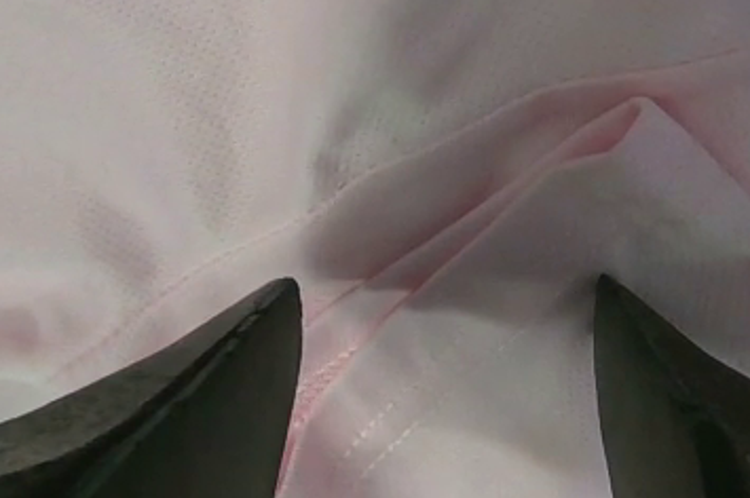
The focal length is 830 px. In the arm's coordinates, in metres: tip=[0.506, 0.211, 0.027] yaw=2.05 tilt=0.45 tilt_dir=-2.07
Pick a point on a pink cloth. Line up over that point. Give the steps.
Pink cloth: at (429, 7)
Where the gripper would land: (451, 281)
Gap right in the picture ≈ -0.003 m
Gap up in the picture ≈ 0.051 m
Picture right, in the arm's axes = (cos(yaw), sin(yaw)) = (cos(2.05), sin(2.05)) = (-0.461, 0.887)
Picture up, in the arm's axes = (-sin(yaw), cos(yaw)) = (-0.887, -0.461)
Move = gap right × picture right + gap up × picture up = -0.003 × (-0.461, 0.887) + 0.051 × (-0.887, -0.461) = (-0.044, -0.026) m
Goal = tip + move = (0.506, 0.211) + (-0.044, -0.026) = (0.462, 0.185) m
Length of the move = √((-0.044)² + (-0.026)²) = 0.051 m
Lined up before the move (within 0.02 m)? 0.051 ≥ 0.02, so no
